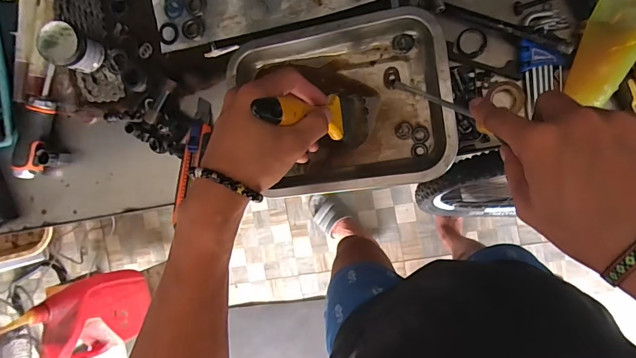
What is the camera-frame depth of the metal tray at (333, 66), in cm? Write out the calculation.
Edges: (228, 86), (445, 42)
Physical span parallel to the image plane ≈ 25.9 cm
Apparent span = √((445 − 228)² + (86 − 42)²) = 221 px
Focal length ≈ 380 px
Distance = focal length × physical span ÷ apparent span = 380 × 25.9 ÷ 221 = 44.5 cm
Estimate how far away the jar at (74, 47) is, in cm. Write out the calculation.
Edges: (40, 29), (99, 68)
Physical span parallel to the image plane ≈ 9.2 cm
Apparent span = √((99 − 40)² + (68 − 29)²) = 71 px
Distance = focal length × physical span ÷ apparent span = 380 × 9.2 ÷ 71 = 49.2 cm
